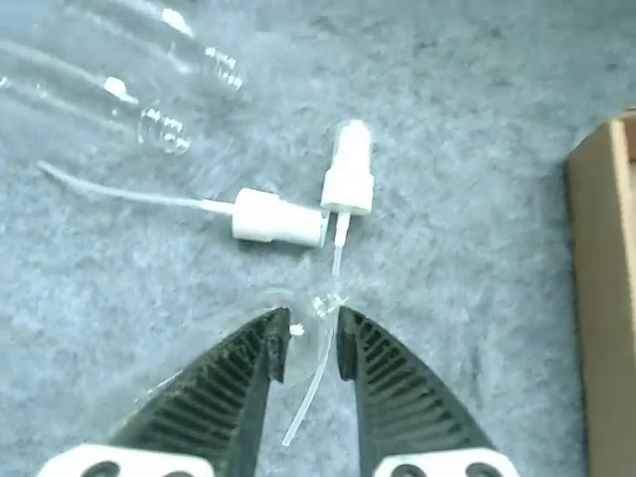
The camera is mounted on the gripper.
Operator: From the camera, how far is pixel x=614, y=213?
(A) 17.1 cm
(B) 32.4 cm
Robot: A
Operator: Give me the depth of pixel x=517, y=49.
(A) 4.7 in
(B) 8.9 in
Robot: B
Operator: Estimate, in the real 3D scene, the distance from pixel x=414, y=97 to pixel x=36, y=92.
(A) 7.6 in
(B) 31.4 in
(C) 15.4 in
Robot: A
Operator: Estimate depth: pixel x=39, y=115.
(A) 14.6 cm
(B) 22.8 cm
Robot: B
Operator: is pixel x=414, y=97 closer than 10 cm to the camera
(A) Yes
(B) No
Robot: B
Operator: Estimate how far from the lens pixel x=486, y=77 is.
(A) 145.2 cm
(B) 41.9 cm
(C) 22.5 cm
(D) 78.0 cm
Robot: C
